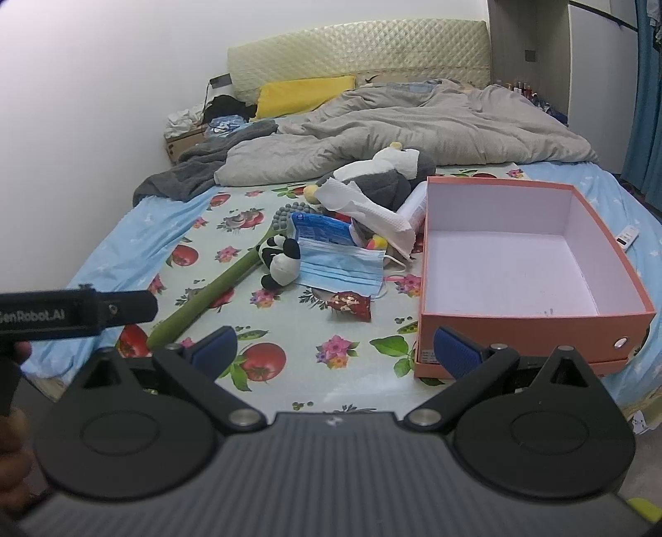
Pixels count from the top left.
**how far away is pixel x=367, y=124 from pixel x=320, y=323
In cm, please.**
Just about 62.9cm.

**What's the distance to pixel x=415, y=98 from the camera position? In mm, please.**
Looks like 1116mm.

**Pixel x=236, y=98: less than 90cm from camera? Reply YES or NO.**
NO.

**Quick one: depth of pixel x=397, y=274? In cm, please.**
The depth is 52.1cm.

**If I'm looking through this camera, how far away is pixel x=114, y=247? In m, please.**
Estimated at 0.771m.

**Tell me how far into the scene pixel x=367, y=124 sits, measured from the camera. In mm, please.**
I'd estimate 842mm.

